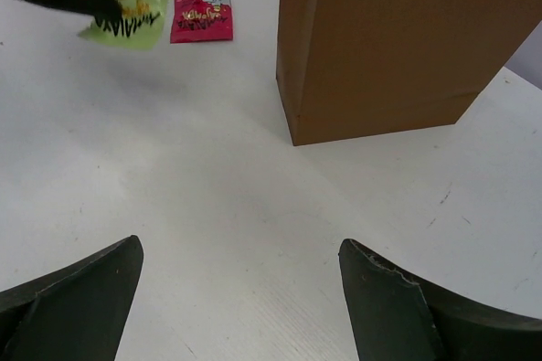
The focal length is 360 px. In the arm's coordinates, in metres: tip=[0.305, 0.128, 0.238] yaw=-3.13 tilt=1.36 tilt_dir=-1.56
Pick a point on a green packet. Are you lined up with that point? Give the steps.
Green packet: at (138, 30)
Where the gripper would land if lowered vertically: (244, 327)
Gap right in the image ≈ -0.100 m
Gap up in the image ≈ 0.239 m
Image right, in the arm's axes = (cos(yaw), sin(yaw)) = (cos(-3.13), sin(-3.13)) = (-1.000, -0.012)
Image up, in the arm's axes = (-sin(yaw), cos(yaw)) = (0.012, -1.000)
Move = gap right × image right + gap up × image up = -0.100 × (-1.000, -0.012) + 0.239 × (0.012, -1.000) = (0.103, -0.238) m
Goal = tip + move = (0.305, 0.128) + (0.103, -0.238) = (0.408, -0.110) m
Distance to move = √(0.103² + (-0.238)²) = 0.259 m
Lined up (within 0.02 m)? 0.259 ≥ 0.02, so no
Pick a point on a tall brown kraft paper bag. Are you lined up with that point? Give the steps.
Tall brown kraft paper bag: at (379, 58)
Where the gripper would land if lowered vertically: (244, 327)
Gap right in the image ≈ 0.119 m
Gap up in the image ≈ 0.215 m
Image right, in the arm's axes = (cos(yaw), sin(yaw)) = (cos(-3.13), sin(-3.13)) = (-1.000, -0.012)
Image up, in the arm's axes = (-sin(yaw), cos(yaw)) = (0.012, -1.000)
Move = gap right × image right + gap up × image up = 0.119 × (-1.000, -0.012) + 0.215 × (0.012, -1.000) = (-0.116, -0.216) m
Goal = tip + move = (0.305, 0.128) + (-0.116, -0.216) = (0.189, -0.088) m
Distance to move = √((-0.116)² + (-0.216)²) = 0.245 m
Lined up (within 0.02 m)? 0.245 ≥ 0.02, so no
